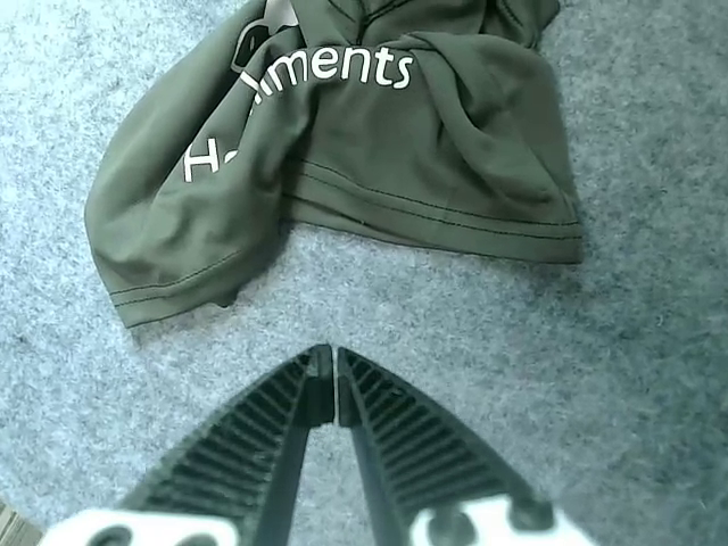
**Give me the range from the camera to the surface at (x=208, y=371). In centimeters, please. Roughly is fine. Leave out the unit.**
26

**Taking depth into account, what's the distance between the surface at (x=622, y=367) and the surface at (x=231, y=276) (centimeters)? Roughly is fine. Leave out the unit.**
19

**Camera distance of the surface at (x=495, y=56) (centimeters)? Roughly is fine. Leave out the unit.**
22

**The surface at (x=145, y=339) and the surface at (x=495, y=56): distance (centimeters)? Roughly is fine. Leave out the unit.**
22

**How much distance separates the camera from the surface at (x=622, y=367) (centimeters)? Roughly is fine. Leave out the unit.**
24

